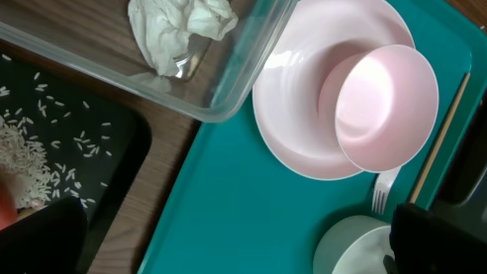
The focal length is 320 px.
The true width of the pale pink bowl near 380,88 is 11.7 centimetres.
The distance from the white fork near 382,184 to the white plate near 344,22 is 18.8 centimetres.
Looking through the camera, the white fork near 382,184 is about 36.4 centimetres away.
